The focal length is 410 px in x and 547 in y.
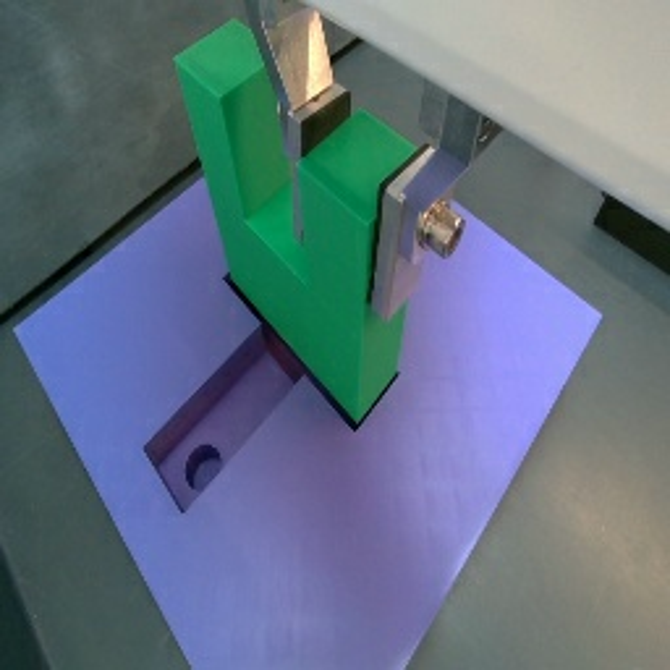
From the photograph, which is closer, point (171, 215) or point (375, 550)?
point (375, 550)

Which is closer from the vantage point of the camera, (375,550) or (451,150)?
(451,150)

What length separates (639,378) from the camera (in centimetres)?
26.5

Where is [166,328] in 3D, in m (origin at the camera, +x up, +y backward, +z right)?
(0.004, -0.223, -0.088)

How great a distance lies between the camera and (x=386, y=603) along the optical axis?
6.49 inches

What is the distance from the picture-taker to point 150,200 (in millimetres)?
343

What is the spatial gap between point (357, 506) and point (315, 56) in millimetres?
135

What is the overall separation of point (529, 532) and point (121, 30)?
0.390 meters

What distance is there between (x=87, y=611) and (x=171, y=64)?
0.306 m

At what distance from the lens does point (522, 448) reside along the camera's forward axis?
19.1cm

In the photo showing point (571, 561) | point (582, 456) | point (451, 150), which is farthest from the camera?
point (582, 456)

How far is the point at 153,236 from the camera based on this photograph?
0.825 feet

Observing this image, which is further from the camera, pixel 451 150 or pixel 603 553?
pixel 603 553

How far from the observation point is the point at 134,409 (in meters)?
0.203

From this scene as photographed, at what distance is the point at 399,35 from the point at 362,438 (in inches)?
5.59

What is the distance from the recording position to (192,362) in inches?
8.43

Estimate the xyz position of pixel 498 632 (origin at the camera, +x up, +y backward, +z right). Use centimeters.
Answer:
(-11.2, -20.6, 8.7)

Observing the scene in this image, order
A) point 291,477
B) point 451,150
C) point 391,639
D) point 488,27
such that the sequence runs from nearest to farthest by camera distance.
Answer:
point 488,27
point 451,150
point 391,639
point 291,477

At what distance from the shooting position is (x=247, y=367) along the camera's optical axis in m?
0.232

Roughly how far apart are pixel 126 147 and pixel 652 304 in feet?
1.332

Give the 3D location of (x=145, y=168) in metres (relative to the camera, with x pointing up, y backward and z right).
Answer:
(0.104, -0.334, -0.149)

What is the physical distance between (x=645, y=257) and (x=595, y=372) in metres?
0.098

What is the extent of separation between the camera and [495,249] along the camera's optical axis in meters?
0.242
